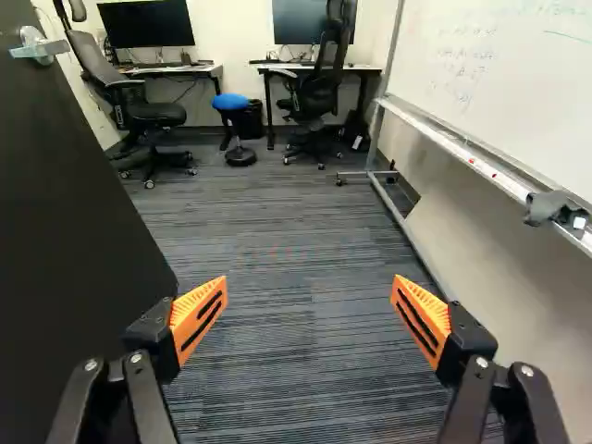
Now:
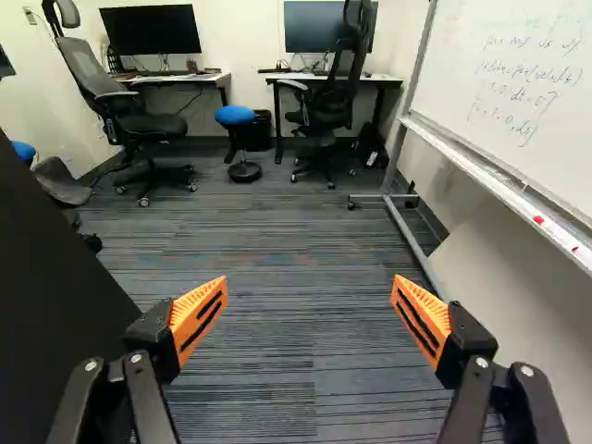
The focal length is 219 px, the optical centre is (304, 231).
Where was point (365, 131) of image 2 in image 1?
[350, 118]
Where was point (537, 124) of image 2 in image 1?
[472, 92]
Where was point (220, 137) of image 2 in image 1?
[214, 126]
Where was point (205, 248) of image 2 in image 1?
[212, 219]
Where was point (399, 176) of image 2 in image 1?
[379, 154]
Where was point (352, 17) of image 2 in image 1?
[335, 11]
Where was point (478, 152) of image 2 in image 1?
[435, 119]
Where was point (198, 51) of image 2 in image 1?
[191, 44]
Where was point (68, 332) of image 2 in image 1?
[123, 257]
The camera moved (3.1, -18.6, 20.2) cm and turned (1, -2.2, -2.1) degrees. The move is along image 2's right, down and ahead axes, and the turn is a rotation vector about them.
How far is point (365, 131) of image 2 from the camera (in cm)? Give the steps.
In image 1: (350, 118)
Lens distortion: small
With the camera's turn undone = (350, 118) rotated by (-1, 2.2, 2.1) degrees = (362, 124)
Shift in y = 124 - 131 = -7 px, too small to triangulate
Depth by eye: about 252.8 cm
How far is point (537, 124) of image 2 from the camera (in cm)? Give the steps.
In image 1: (472, 92)
Lens distortion: too large to triangulate
Depth by eye: about 58.3 cm
